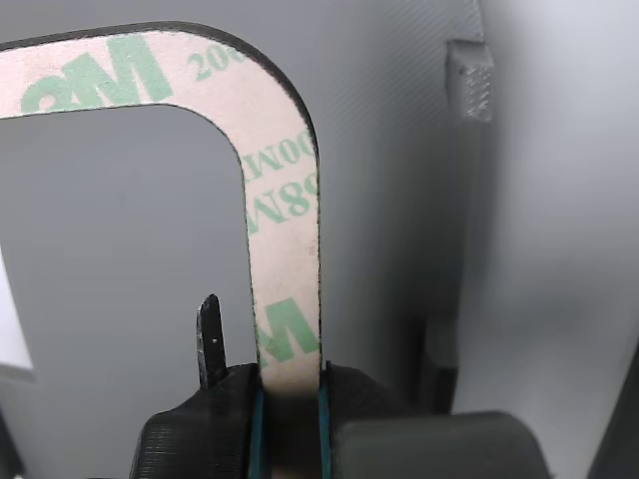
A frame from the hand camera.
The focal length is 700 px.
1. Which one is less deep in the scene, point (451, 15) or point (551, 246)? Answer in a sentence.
Point (451, 15) sits closer.
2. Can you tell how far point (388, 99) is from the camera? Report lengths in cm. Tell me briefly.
About 15.3 centimetres from the camera.
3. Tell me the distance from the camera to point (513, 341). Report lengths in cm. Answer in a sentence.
The depth is 24.7 centimetres.
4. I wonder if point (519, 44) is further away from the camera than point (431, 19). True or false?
true
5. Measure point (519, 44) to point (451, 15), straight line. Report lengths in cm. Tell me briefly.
About 5.8 centimetres, straight-line.
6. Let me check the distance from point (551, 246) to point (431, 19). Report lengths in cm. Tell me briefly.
Just about 10.9 centimetres.
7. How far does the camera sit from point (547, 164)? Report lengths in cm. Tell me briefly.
About 20.9 centimetres from the camera.
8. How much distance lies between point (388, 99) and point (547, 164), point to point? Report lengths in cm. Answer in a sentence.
My estimate is 8.0 centimetres.
